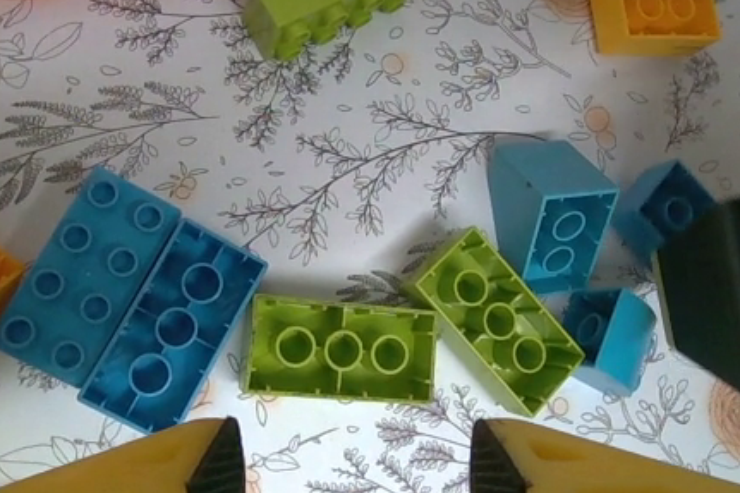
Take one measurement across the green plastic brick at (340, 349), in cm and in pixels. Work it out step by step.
Actual size ≈ 3.0 cm
Edge pixels: (336, 397), (345, 304)
Size in the image = √((345 - 336)² + (397 - 304)²) = 93 px
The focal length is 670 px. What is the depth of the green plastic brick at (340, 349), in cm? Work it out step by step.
Depth = focal length · actual size / size in the image = 670 · 3.0 / 93 = 21.6 cm
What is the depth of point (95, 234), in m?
0.210
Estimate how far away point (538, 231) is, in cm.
24.9
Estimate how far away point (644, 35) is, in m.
0.273
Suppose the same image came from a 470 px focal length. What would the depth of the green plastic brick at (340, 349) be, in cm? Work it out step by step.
Depth = focal length · actual size / size in the image = 470 · 3.0 / 93 = 15.2 cm
